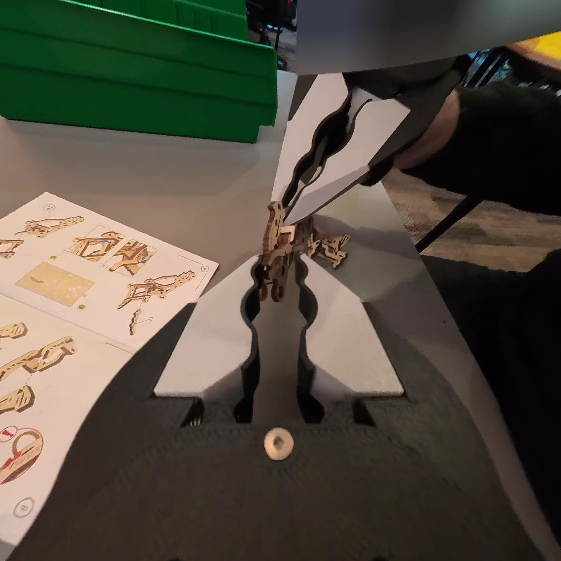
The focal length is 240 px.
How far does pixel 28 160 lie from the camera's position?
22.0cm

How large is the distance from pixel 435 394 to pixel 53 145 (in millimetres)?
362

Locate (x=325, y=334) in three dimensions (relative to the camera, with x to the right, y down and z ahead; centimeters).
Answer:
(1.5, 1.8, 8.0)

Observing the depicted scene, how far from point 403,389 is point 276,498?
0.041 meters

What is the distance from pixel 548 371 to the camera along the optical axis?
17.5cm

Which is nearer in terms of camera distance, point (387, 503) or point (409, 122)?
point (387, 503)

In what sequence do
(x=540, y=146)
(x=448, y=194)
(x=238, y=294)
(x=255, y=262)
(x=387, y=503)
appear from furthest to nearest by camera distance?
(x=448, y=194) → (x=540, y=146) → (x=255, y=262) → (x=238, y=294) → (x=387, y=503)

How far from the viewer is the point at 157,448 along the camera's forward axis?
0.159ft

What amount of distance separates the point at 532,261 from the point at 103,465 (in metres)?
2.284

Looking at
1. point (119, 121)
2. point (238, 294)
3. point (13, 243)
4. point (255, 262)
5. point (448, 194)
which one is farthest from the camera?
point (448, 194)

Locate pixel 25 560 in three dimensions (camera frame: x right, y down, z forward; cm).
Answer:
(-4.2, 4.6, 3.9)

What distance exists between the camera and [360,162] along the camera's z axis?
143mm

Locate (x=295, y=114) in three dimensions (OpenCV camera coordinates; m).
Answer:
(0.010, -0.107, 0.152)

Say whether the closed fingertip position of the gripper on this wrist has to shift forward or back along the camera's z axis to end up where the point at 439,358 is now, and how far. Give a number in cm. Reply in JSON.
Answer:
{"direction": "forward", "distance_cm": 5.8}

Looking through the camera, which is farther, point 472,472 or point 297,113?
point 297,113

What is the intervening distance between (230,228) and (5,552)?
0.227 metres

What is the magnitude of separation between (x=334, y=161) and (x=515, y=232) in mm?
2331

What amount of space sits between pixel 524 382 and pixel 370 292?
136 mm

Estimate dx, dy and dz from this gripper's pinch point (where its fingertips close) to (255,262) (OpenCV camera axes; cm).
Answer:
(-1.3, 0.6, -3.0)

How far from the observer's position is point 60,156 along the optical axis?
0.231 metres

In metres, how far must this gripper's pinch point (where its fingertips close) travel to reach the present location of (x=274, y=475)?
0.119

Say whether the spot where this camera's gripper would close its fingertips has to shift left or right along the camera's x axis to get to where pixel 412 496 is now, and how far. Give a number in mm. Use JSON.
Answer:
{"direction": "right", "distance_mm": 23}

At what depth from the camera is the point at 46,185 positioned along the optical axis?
21.0 centimetres

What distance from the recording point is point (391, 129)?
14.2 centimetres

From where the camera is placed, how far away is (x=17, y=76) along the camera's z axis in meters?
0.212

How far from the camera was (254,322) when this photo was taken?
189 millimetres
